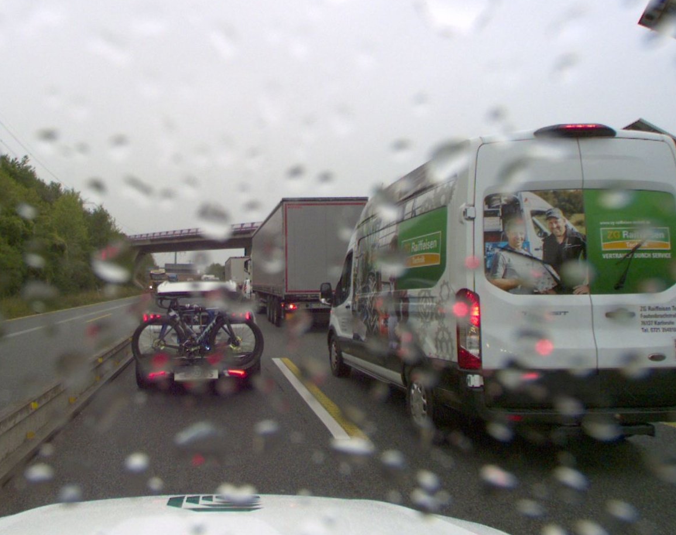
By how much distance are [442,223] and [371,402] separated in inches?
115

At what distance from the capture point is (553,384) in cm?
481

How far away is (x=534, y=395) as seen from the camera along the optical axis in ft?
15.7

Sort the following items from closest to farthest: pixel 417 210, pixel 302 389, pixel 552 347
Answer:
pixel 552 347 < pixel 417 210 < pixel 302 389

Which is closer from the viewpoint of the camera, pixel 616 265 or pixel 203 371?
pixel 616 265

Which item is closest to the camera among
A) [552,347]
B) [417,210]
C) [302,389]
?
[552,347]

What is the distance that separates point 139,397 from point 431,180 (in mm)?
4116

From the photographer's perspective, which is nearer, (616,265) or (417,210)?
(616,265)

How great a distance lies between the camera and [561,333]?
193 inches

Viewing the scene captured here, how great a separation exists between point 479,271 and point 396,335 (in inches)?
68.1

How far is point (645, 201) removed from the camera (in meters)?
5.18

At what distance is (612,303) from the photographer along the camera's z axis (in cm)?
501

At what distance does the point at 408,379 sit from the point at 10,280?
34.3 meters

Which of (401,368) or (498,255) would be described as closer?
(498,255)

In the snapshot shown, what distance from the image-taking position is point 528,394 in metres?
4.59

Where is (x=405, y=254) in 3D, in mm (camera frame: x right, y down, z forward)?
(621, -126, 6118)

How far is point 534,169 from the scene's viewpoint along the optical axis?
4996 millimetres

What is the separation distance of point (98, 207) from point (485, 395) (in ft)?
230

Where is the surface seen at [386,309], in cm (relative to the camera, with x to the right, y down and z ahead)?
(48, 47, 676)

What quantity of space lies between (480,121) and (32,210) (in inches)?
1710

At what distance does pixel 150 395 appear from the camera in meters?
6.61

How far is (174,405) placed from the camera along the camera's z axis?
6604 millimetres

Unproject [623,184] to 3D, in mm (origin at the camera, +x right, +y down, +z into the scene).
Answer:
(2150, -632, 5141)
